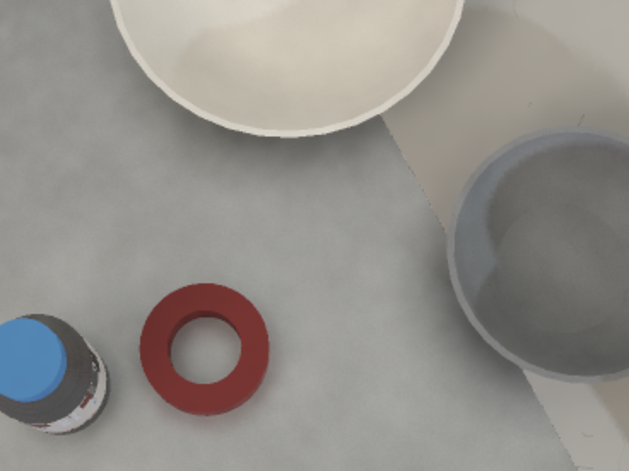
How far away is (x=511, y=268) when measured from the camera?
614 mm

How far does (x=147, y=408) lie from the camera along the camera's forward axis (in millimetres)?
602

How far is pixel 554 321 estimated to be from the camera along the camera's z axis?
61.0 centimetres

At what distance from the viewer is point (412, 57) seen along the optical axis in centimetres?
61.3

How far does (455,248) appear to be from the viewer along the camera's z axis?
1.916 ft

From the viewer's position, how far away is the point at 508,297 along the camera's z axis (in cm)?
61.1

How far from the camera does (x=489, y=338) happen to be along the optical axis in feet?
1.873
